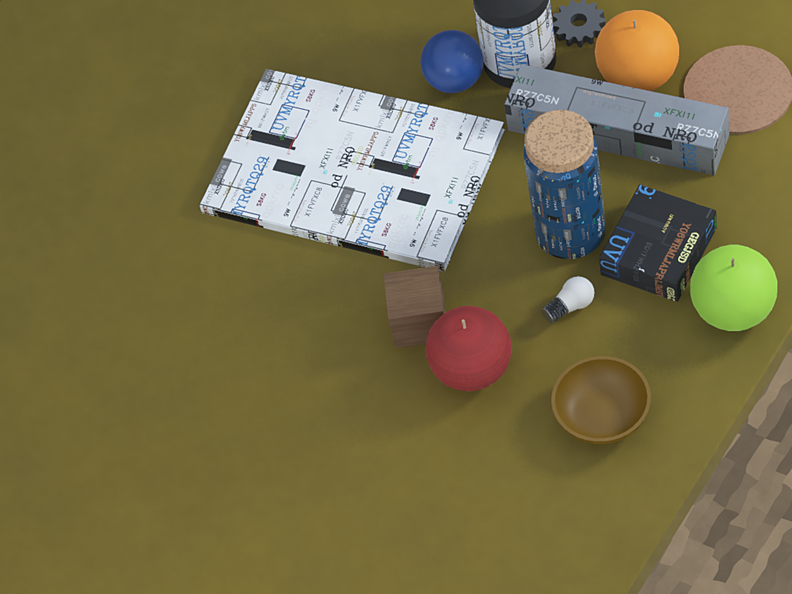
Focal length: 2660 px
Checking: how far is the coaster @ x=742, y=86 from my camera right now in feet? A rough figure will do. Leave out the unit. 8
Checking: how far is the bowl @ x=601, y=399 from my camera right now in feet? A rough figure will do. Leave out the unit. 7
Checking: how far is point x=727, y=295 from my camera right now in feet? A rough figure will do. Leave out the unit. 7
